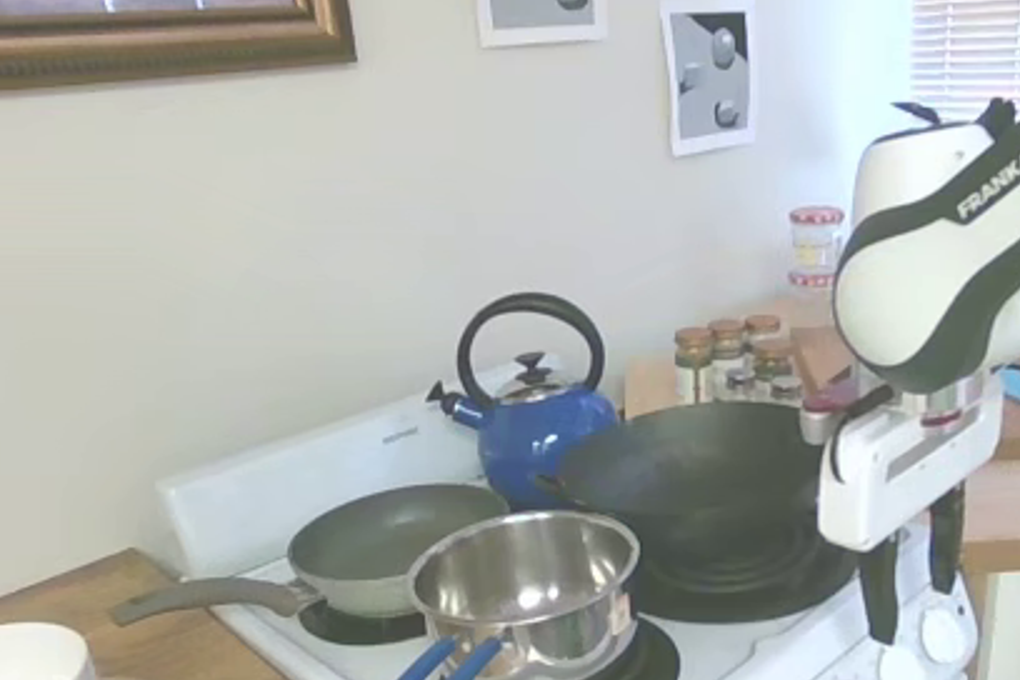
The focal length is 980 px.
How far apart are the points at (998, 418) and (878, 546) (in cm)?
15.9
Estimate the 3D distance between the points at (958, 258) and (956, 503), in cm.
30.6
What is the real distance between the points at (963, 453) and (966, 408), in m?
0.033
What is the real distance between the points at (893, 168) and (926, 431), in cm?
17.7
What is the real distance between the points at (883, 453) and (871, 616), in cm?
14.2
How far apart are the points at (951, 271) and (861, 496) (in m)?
0.184
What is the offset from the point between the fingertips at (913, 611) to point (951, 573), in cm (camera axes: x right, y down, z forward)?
3.3, -2.6, 1.3
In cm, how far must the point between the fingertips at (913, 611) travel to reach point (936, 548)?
5.3
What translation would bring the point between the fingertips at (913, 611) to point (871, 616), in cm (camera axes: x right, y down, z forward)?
-4.1, -0.3, -3.5
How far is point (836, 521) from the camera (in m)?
0.635
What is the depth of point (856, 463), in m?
0.617
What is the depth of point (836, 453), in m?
0.616
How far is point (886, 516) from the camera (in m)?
0.644
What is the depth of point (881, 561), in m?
0.671
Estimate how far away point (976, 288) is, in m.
0.471
